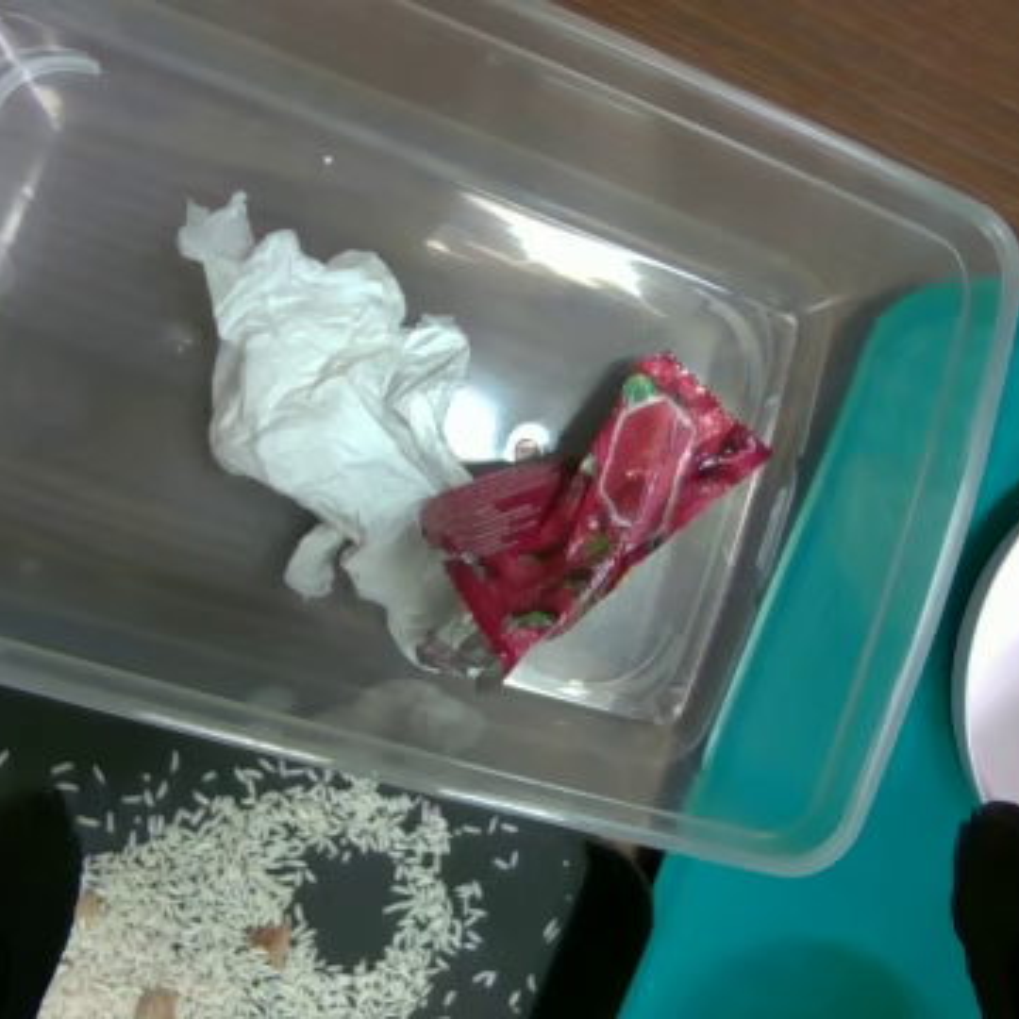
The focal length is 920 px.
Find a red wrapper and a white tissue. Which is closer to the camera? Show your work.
Red wrapper: pixel (547, 527), depth ≈ 29.2 cm
White tissue: pixel (332, 386), depth ≈ 26.2 cm
Compare the depths: 26.2 < 29.2
Closer: white tissue
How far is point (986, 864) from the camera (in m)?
0.090
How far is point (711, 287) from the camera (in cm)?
33.9
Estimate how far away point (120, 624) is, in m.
0.302
